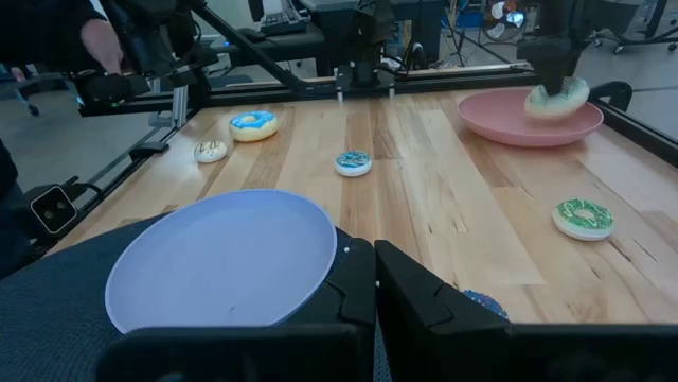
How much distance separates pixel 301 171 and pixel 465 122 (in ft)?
0.834

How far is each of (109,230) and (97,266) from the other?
70 millimetres

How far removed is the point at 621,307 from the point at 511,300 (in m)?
0.078

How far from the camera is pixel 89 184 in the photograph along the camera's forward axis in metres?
0.463

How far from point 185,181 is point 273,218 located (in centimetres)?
18.2

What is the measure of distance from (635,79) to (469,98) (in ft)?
9.233

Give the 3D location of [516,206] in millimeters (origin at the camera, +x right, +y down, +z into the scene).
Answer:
(192, 15, 370)

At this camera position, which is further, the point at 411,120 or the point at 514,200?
the point at 411,120

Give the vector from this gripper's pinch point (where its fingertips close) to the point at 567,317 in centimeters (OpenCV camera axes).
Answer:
(16.0, 7.5, 14.4)

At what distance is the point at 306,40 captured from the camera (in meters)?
1.146

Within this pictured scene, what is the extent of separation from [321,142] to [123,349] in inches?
20.55

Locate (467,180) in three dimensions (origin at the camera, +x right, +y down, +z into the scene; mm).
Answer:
(158, -14, 420)

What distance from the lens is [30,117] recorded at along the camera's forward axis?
2851mm

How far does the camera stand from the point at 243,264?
316 millimetres

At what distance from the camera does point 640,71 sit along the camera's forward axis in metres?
2.623

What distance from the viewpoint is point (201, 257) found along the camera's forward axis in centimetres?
32.9

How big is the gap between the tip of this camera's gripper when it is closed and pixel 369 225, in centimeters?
25.7

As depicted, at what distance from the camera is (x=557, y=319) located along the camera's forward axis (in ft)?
0.831

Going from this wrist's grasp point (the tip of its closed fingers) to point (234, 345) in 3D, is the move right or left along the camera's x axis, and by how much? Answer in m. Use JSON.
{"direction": "left", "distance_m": 0.021}

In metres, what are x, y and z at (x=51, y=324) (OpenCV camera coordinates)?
(-0.236, 0.108, 0.279)

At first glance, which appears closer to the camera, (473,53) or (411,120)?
(411,120)

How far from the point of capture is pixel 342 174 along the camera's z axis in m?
0.452

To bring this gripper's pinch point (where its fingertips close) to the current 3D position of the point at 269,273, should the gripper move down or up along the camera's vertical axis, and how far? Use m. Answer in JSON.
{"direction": "down", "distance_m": 0.052}

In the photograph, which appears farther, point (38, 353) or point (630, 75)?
point (630, 75)

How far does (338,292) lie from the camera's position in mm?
70

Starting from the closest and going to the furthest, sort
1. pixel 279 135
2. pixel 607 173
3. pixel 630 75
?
pixel 607 173, pixel 279 135, pixel 630 75

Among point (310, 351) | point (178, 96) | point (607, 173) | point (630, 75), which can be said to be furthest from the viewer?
point (630, 75)
